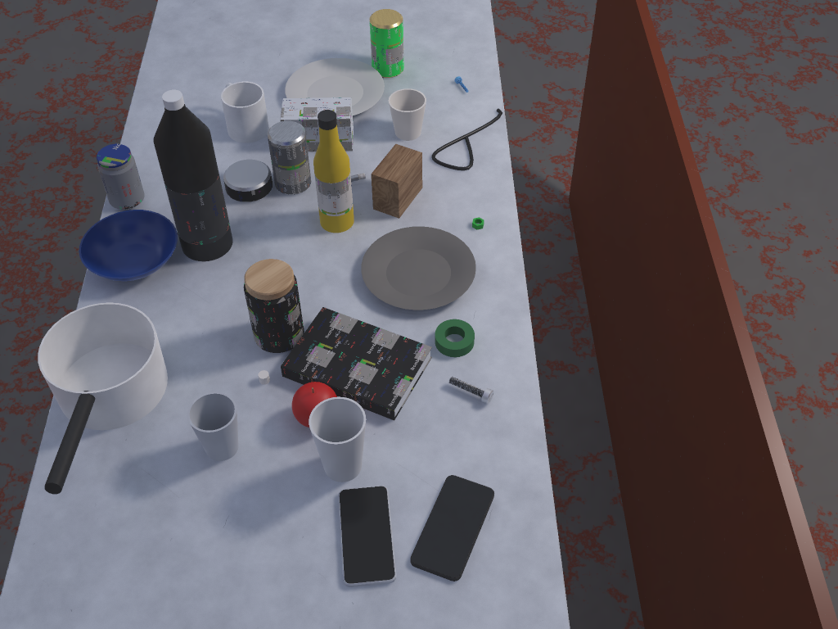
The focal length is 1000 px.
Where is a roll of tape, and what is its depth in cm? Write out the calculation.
Pixel: (452, 346)
Endpoints: (435, 338), (474, 338)
Size in the image = 474 − 435 = 39 px
Real size ≈ 6.0 cm
Distance from the camera = focal length × real size ÷ size in the image = 1000 × 6.0 ÷ 39 = 153.8 cm
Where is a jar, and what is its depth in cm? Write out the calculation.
Pixel: (273, 305)
Endpoints: (266, 260), (281, 352)
Size in the image = √((281 − 266)² + (352 − 260)²) = 93 px
Real size ≈ 15.0 cm
Distance from the camera = focal length × real size ÷ size in the image = 1000 × 15.0 ÷ 93 = 161.3 cm
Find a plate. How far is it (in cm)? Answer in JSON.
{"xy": [338, 82], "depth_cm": 202.1}
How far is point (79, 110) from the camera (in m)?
3.191
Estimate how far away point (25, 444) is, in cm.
236.6
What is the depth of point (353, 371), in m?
1.515
